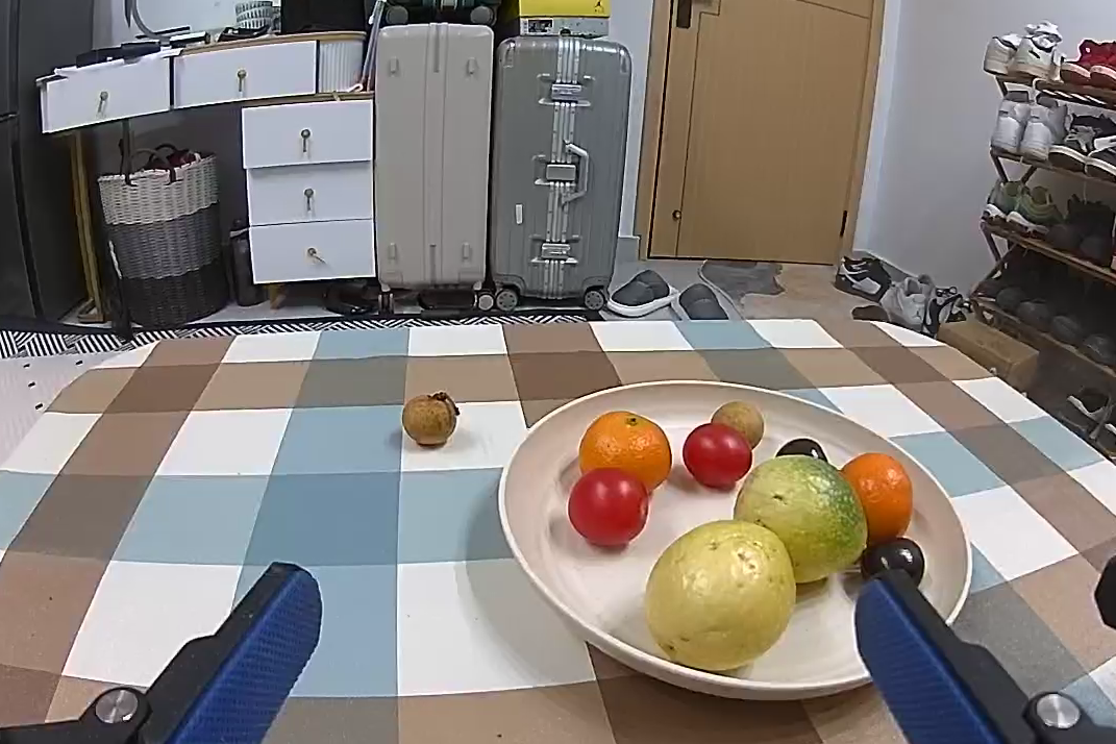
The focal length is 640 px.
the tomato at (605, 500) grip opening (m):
0.031
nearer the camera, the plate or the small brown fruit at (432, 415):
plate
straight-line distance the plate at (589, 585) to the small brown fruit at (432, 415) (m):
0.121
